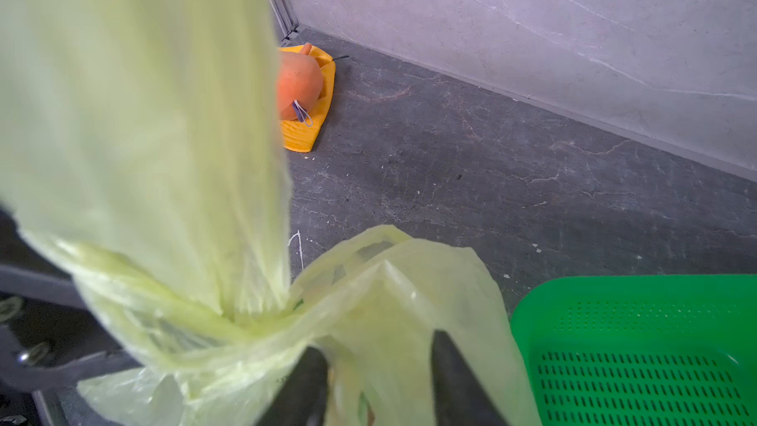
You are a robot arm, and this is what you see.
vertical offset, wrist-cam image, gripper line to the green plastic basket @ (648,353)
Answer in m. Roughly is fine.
0.18 m down

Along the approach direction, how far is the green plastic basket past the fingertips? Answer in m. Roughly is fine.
~0.12 m

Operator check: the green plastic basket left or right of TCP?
right

